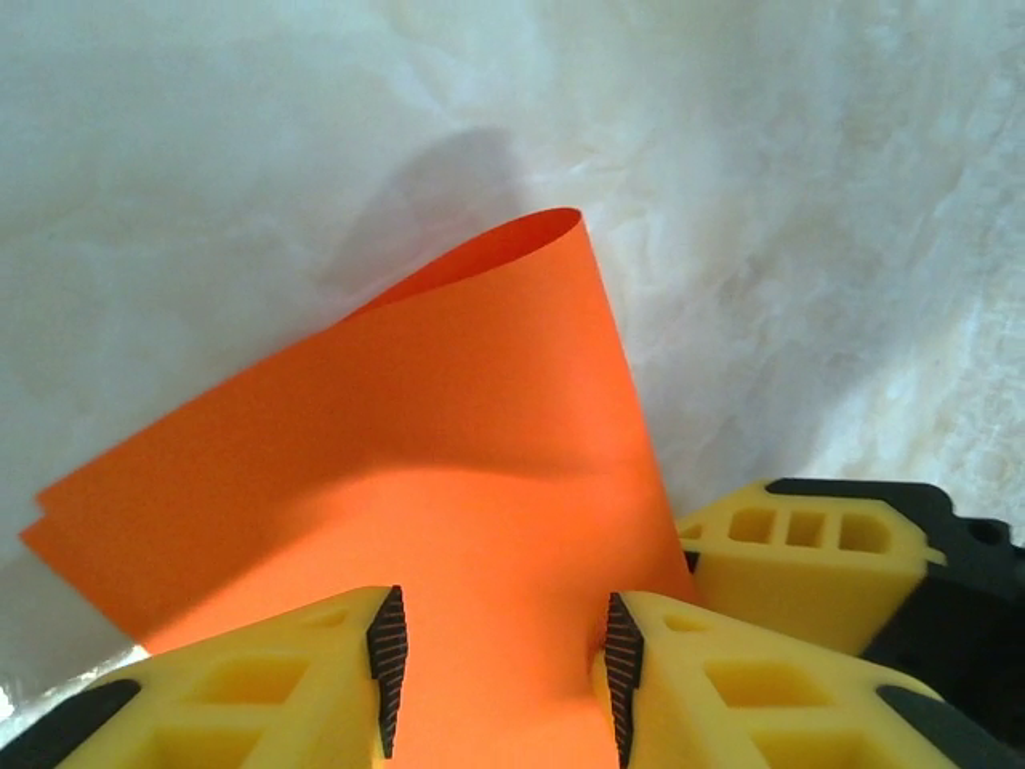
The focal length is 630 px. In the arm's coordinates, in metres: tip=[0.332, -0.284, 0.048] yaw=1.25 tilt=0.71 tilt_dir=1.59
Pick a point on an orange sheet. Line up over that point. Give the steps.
Orange sheet: at (446, 447)
Where the gripper would land: (408, 548)
Offset right in the picture ≈ 0.005 m
Offset up in the picture ≈ 0.020 m
Picture right, in the arm's axes = (cos(yaw), sin(yaw)) = (cos(1.25), sin(1.25)) = (0.315, 0.949)
Picture up, in the arm's axes = (-sin(yaw), cos(yaw)) = (-0.949, 0.315)
Move = offset right × picture right + offset up × picture up = 0.005 × (0.315, 0.949) + 0.020 × (-0.949, 0.315) = (-0.017, 0.011) m
Goal = tip + move = (0.332, -0.284) + (-0.017, 0.011) = (0.315, -0.273) m
Distance to move = √((-0.017)² + 0.011²) = 0.02025 m
Already lined up (within 0.02 m)? 0.02025 ≥ 0.02, so no
